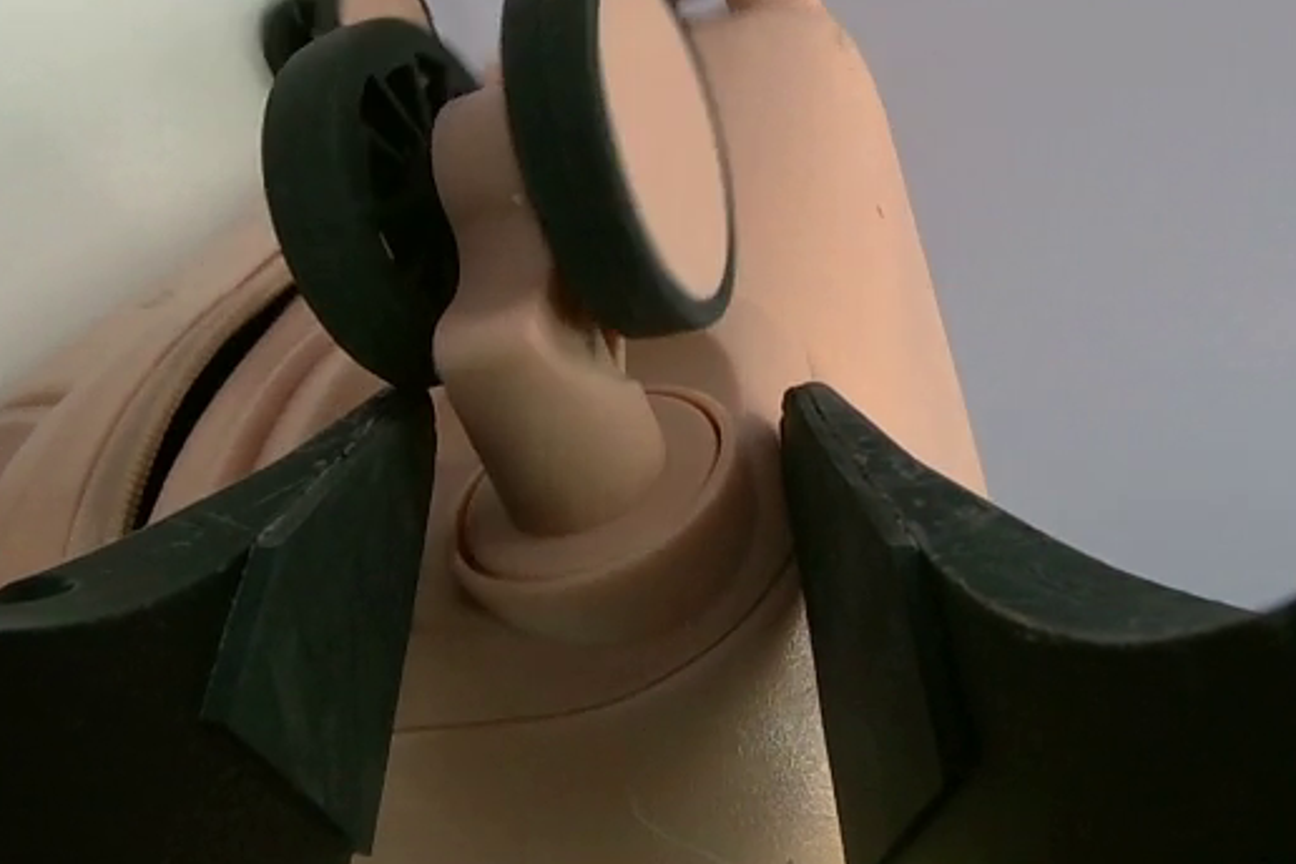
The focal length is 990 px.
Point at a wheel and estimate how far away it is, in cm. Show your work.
Pixel: (352, 106)
Endpoints: (267, 190), (440, 206)
Size in pixels = sqrt((440 - 267)^2 + (206 - 190)^2) = 174 px
Actual size: about 2.3 cm
Depth = focal length * actual size / size in pixels = 990 * 2.3 / 174 = 13.1 cm
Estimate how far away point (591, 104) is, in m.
0.125
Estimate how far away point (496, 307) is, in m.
0.130
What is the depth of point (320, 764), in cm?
10.4
